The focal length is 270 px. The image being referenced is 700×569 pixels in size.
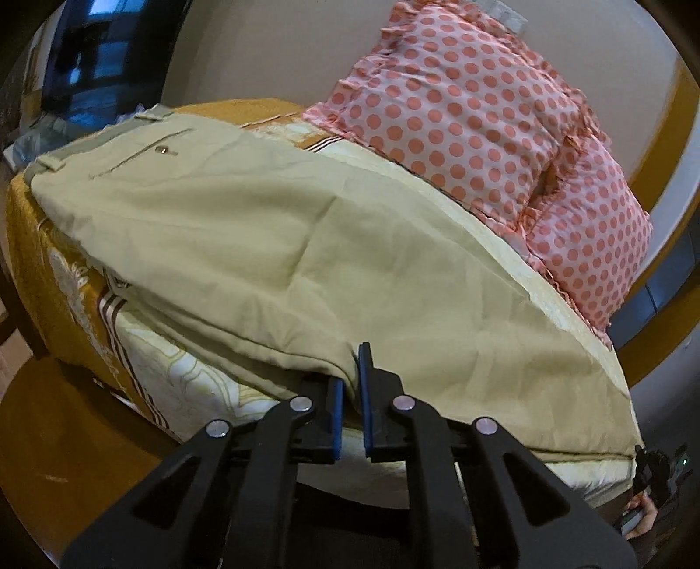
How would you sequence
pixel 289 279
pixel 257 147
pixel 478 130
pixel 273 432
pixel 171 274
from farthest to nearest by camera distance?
pixel 478 130
pixel 257 147
pixel 289 279
pixel 171 274
pixel 273 432

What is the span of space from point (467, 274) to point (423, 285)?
0.168ft

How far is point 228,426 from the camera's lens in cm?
6.5

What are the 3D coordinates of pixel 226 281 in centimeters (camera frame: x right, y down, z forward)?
(-5.4, -0.2, 11.1)

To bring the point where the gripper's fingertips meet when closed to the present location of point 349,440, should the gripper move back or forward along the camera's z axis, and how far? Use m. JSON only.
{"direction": "back", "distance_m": 0.022}

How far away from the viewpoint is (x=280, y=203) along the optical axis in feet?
0.542

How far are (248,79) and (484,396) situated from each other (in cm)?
81.6

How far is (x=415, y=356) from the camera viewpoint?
153 millimetres

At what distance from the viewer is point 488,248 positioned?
380 mm

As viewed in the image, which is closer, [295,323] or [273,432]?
[273,432]

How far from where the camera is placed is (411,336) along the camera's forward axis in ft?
0.537

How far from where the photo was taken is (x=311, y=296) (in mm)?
144

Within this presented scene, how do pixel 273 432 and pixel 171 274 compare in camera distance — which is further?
pixel 171 274

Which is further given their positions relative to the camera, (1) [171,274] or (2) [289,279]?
(2) [289,279]

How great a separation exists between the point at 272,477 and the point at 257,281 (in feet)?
0.313

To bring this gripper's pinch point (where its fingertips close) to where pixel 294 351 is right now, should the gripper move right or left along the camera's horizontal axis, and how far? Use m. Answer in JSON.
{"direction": "left", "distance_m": 0.021}

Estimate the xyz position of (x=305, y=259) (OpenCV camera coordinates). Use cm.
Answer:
(-2.6, -1.6, 15.8)

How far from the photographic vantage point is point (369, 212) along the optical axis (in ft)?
0.626

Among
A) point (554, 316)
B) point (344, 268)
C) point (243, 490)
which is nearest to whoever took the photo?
point (243, 490)

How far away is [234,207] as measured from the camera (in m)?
0.148

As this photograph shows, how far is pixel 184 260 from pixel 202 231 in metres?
0.026

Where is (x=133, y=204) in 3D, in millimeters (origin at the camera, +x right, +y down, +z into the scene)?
(-125, -48, 113)

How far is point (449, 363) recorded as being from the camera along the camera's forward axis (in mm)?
161

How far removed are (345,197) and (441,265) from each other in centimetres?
9.1

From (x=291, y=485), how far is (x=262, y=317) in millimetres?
67

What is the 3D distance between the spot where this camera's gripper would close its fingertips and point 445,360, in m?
0.069

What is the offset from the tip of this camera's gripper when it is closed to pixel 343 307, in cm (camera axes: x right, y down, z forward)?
(-0.3, -2.3, 2.4)
